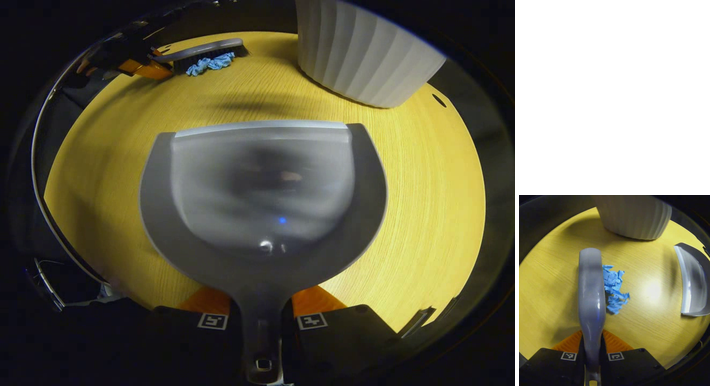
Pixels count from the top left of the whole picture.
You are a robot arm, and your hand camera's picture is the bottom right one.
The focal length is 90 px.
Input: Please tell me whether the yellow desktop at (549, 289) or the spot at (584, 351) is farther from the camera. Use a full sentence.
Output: Of the yellow desktop at (549, 289) and the spot at (584, 351), the more distant from the viewpoint is the yellow desktop at (549, 289).
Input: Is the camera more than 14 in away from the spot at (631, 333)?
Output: no
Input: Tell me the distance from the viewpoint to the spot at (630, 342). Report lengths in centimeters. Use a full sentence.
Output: Relative to the camera, the spot at (630, 342) sits at a depth of 13.8 cm.
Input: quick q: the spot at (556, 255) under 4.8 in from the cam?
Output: no
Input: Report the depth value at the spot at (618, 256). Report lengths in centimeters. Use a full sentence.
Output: Looking through the camera, the spot at (618, 256) is about 17.2 cm away.
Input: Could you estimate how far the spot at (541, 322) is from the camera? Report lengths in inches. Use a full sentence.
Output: The z-distance from the camera to the spot at (541, 322) is 5.4 in.
